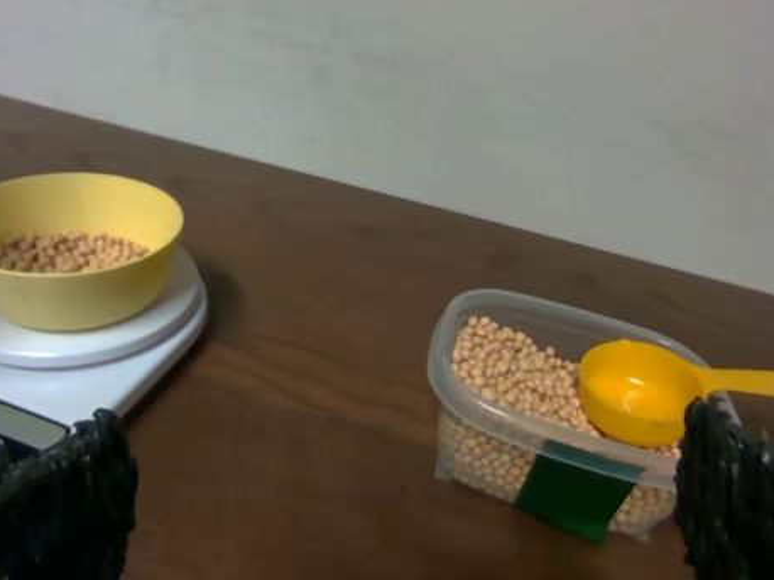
Forward distance along the approach axis, fingertips to the bowl seen at (90, 202), in cm? Number only. 26.1
How far off is the yellow scoop seen at (643, 384) from whoever took this picture, in cm? Number only. 31.3
How far left/right must the TCP travel to sit in line with the yellow scoop seen at (643, 384), in cm? Number only. Positive means right. +14.0
Looking at the image, is the bowl seen at (90, 202) situated on the gripper's left or right? left
